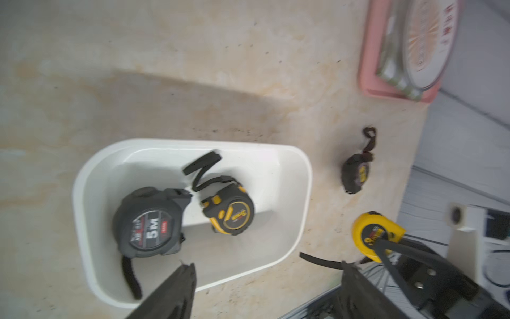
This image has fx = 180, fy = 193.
In this picture, the black-yellow tape measure at pixel (229,208) is left of the gripper or right?

left

In this picture, the round yellow tape measure at pixel (372,226) is left of the gripper or right?

right

In this picture, the shallow white plastic tub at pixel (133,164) is left of the gripper or right?

left

Would moving the gripper 76 millimeters in its pointing direction leave it still before the shallow white plastic tub?

yes

